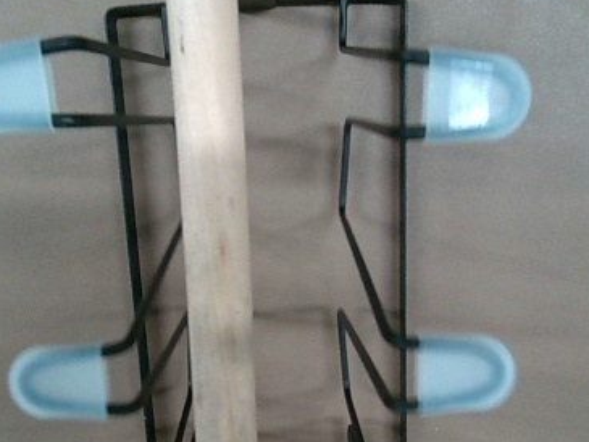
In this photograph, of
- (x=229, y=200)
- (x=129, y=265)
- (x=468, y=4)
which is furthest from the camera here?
(x=129, y=265)

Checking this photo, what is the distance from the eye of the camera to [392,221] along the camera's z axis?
0.946ft

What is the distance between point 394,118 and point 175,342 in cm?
14.7

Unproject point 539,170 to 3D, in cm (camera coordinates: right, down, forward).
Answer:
(10.9, -2.2, 28.3)

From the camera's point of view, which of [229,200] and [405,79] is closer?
[229,200]

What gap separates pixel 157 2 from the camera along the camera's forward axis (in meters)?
0.274

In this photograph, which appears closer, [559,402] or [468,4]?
[468,4]

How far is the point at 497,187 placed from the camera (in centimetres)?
28.5

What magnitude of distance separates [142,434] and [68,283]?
86 millimetres

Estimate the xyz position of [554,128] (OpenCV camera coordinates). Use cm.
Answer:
(11.3, -4.0, 28.0)

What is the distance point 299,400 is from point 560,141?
17.0cm

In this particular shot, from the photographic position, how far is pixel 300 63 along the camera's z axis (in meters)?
0.277

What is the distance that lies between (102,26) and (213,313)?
0.631 feet

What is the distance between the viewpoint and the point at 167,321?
298 millimetres

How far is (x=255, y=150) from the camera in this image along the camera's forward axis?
28.4 cm

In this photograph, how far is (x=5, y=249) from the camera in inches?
11.54

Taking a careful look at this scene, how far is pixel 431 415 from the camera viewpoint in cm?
30.5

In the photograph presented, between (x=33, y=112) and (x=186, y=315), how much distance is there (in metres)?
0.163

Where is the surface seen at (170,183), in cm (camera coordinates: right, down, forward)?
(-5.7, -1.7, 28.7)

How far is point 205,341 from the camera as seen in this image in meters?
0.129

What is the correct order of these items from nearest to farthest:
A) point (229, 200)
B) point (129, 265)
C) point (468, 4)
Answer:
point (229, 200)
point (468, 4)
point (129, 265)

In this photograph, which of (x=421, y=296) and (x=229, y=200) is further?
(x=421, y=296)
